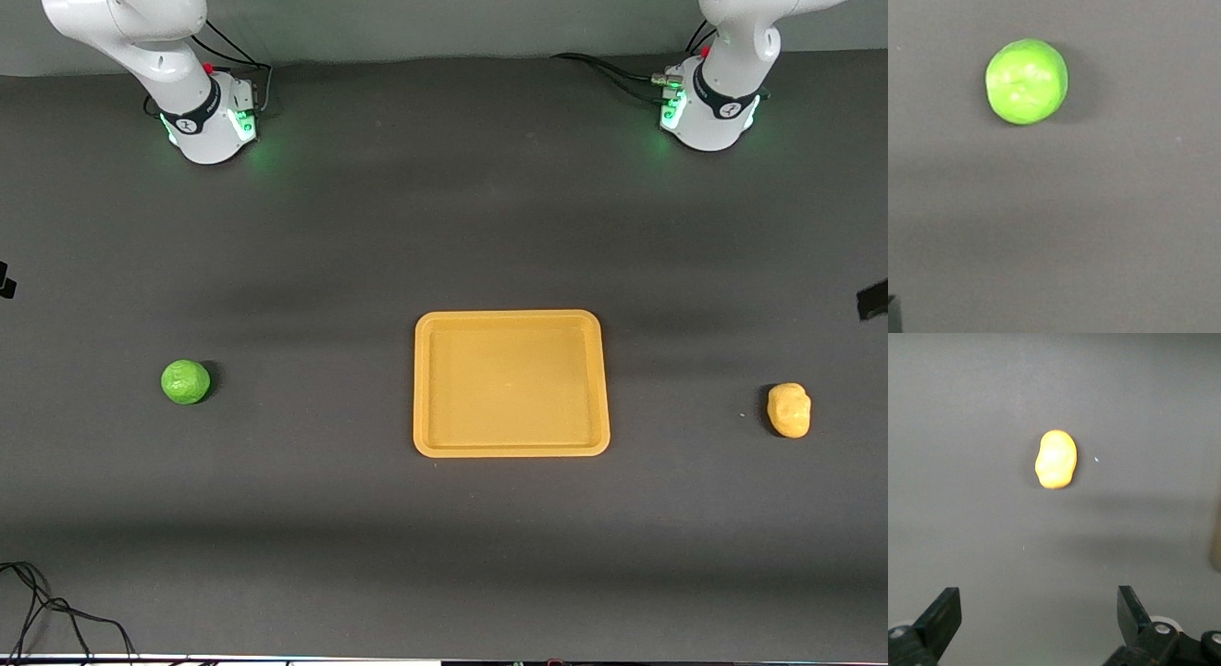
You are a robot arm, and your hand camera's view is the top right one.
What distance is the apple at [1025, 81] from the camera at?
The apple at [1025, 81] sits about 0.496 m away.

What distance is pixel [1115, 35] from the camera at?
Pixel [1115, 35] sits about 0.543 m away.

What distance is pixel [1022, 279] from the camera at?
Pixel [1022, 279] sits about 0.627 m away.

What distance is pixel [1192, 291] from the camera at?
Pixel [1192, 291] sits about 0.618 m away.

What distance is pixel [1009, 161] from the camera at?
Pixel [1009, 161] sits about 0.589 m away.

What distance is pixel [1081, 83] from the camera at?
Pixel [1081, 83] sits about 0.559 m away.

